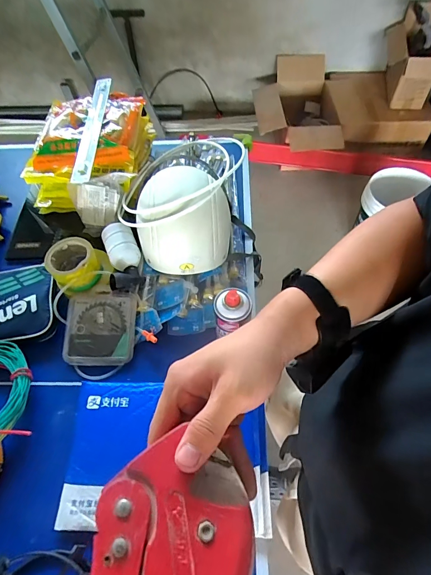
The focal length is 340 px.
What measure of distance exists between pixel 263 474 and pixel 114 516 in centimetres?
41.3

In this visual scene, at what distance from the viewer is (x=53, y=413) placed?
24.97 inches

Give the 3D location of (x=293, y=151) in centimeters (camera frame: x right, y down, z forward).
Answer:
(44.4, -76.9, 191.1)

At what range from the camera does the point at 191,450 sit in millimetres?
224

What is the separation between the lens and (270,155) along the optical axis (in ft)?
6.478

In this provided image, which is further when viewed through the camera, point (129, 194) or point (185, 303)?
point (129, 194)

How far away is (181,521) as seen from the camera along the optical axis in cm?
21.2

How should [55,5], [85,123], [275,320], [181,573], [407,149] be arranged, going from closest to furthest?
[181,573], [275,320], [85,123], [55,5], [407,149]

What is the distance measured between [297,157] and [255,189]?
0.975 feet

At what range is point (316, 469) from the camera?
15.05 inches

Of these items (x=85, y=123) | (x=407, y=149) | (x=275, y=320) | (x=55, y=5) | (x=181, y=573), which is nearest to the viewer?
(x=181, y=573)

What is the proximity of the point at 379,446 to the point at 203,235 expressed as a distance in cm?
49.7

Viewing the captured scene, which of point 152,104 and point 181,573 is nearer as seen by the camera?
point 181,573

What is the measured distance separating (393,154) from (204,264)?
1.932 meters

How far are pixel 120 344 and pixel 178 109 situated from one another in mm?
2035

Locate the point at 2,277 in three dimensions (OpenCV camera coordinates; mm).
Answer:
(-474, -23, 749)

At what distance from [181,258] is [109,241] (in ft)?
0.563

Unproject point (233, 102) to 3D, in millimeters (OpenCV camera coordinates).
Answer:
(124, -1263, 2304)

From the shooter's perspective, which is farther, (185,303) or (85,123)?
(85,123)

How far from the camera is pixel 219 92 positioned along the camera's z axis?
2.244m

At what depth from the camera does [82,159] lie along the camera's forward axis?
0.750m

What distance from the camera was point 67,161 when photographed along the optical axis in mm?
776

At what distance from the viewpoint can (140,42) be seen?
1975 millimetres
